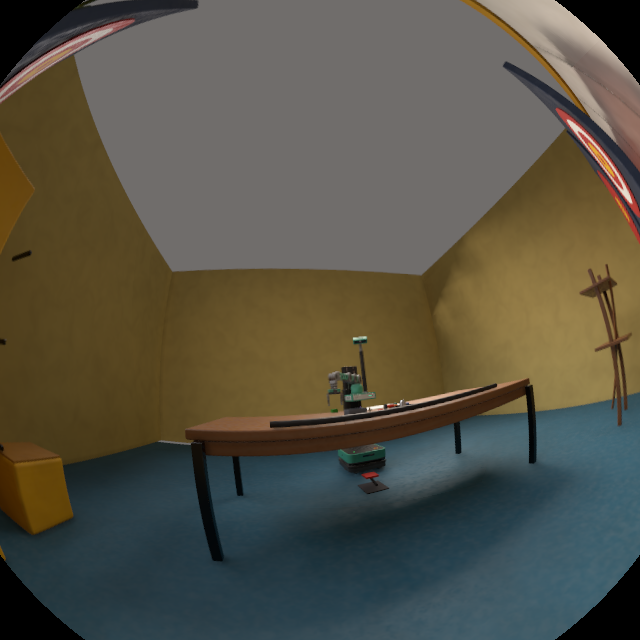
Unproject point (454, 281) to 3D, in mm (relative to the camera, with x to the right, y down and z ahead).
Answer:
(3250, -930, 5109)

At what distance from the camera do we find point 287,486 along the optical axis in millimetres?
2003

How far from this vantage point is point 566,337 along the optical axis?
229.8 cm

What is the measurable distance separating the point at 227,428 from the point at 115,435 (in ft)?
10.251

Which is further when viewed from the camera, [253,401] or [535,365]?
[253,401]

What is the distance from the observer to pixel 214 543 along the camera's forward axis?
0.750 meters

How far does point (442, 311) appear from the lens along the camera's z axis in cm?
561.6

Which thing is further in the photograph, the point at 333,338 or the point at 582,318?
the point at 333,338

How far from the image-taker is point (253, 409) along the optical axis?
14.859 feet

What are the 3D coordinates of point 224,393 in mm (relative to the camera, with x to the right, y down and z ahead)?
(-1972, 1518, 4517)

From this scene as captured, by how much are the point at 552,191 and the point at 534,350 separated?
2.758m

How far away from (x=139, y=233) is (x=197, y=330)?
2438mm

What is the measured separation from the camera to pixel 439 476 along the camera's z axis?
171.4 cm

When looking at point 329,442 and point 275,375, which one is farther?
point 275,375

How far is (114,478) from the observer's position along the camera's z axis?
141.8 cm

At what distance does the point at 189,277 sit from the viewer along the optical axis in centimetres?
517.8

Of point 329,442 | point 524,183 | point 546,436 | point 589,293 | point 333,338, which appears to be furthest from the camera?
point 333,338

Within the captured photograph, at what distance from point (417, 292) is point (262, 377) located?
4.611 m

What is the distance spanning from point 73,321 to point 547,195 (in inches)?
281.22

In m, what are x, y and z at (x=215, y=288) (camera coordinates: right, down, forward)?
(-2.451, -0.739, 5.218)

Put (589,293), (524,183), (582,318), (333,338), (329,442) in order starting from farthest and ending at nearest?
(333,338)
(524,183)
(582,318)
(589,293)
(329,442)

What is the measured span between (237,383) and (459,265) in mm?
5640

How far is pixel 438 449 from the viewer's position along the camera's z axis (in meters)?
2.598
